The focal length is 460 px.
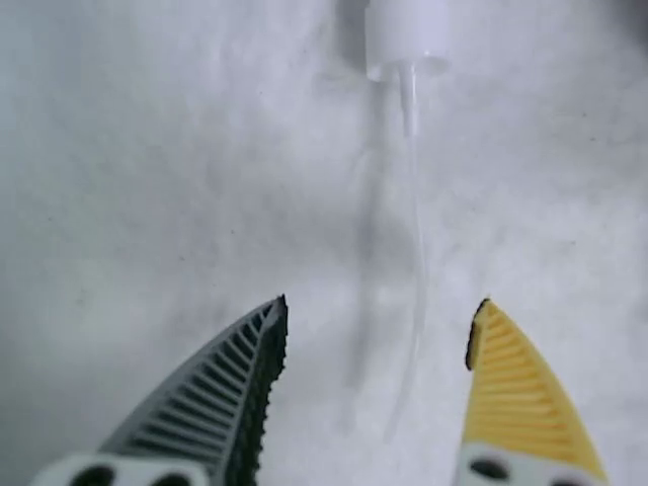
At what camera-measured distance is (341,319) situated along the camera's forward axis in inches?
5.56

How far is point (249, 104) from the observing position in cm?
13.3

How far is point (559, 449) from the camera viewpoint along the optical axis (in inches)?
3.15

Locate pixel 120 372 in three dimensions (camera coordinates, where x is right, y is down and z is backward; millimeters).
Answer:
(-65, 40, -145)

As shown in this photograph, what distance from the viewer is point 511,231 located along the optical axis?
13.6cm

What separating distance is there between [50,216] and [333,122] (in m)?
0.090

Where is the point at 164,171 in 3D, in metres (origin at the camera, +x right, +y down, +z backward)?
(-0.048, -0.022, -0.136)

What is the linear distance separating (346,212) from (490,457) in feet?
0.258

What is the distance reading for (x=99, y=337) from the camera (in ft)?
0.472

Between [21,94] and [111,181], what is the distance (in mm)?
36

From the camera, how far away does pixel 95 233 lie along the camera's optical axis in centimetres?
13.9

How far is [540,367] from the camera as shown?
99mm

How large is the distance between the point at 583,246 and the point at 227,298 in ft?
0.356

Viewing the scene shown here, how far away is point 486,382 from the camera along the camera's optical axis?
96 millimetres

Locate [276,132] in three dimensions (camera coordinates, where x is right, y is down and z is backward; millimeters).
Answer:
(-14, -33, -134)

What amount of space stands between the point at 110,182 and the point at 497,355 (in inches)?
4.59

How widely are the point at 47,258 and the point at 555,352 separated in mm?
159

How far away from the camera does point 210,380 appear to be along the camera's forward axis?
9.4cm
